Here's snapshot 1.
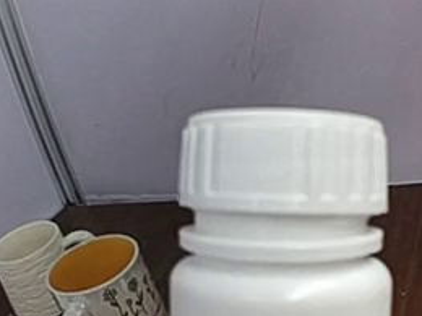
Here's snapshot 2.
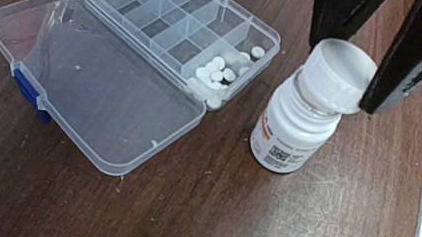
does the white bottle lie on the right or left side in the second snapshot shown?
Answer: Right
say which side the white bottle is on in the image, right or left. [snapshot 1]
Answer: Right
